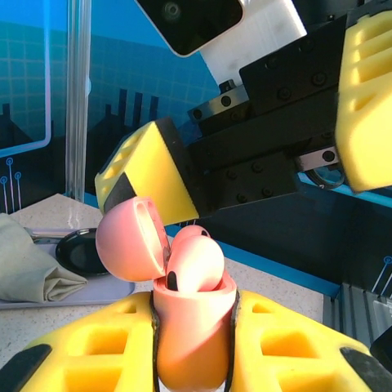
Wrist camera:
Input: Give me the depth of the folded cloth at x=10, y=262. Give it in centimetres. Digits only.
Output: 53.3
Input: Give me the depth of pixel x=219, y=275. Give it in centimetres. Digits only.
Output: 8.1
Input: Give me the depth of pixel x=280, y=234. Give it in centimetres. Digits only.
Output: 73.0
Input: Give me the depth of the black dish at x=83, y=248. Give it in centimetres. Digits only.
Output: 63.0
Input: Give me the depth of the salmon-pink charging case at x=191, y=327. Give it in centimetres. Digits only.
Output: 7.2
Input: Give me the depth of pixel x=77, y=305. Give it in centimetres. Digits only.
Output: 51.7
